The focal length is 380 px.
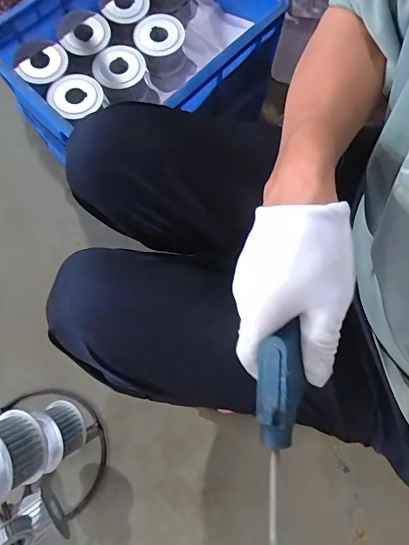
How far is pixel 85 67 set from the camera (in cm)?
60.9

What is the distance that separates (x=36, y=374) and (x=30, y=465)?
13.84 inches

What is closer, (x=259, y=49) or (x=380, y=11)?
(x=380, y=11)

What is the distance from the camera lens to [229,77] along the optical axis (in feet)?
2.07

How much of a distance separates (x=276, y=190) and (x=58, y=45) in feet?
1.72

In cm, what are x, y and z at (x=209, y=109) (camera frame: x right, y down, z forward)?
(0.8, -28.3, 65.5)

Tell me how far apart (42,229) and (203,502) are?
584mm

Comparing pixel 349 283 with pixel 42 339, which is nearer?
pixel 349 283

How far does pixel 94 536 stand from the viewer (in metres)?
0.65

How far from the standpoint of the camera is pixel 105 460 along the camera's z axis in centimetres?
68.4

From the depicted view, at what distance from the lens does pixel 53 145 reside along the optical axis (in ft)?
2.17

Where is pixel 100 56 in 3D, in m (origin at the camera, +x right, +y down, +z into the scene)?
(-0.168, -0.349, 0.612)

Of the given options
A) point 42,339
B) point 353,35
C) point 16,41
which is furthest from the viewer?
point 42,339

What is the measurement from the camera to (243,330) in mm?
258

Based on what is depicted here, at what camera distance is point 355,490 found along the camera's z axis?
67.2 cm

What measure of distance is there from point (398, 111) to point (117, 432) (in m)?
0.66

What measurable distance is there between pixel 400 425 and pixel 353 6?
1.212ft

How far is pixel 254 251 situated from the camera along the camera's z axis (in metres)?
0.28

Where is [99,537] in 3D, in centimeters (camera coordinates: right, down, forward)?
(-17.2, 43.7, 64.7)

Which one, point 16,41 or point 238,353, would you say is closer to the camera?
point 238,353

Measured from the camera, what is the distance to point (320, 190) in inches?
9.67

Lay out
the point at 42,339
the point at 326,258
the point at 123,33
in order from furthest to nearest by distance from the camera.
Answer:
1. the point at 42,339
2. the point at 123,33
3. the point at 326,258

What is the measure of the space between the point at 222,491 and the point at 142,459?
0.489 feet
